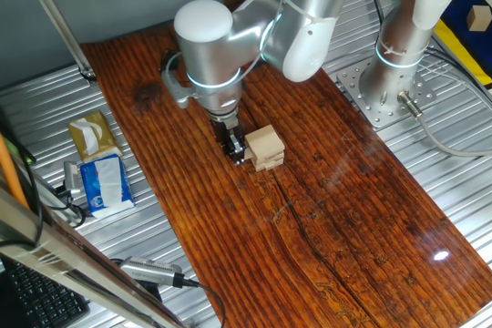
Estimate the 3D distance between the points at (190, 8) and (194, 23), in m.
0.023
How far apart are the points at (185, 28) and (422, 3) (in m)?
0.508
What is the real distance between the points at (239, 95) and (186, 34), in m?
0.191
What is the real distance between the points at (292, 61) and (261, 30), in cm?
7.9
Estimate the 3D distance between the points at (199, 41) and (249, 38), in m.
0.088
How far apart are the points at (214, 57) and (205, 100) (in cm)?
11.9
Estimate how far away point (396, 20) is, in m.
0.977
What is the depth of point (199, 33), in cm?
66.3
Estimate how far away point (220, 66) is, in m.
0.735
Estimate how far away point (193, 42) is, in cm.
68.0
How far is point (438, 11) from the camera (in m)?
0.928
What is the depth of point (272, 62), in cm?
73.6
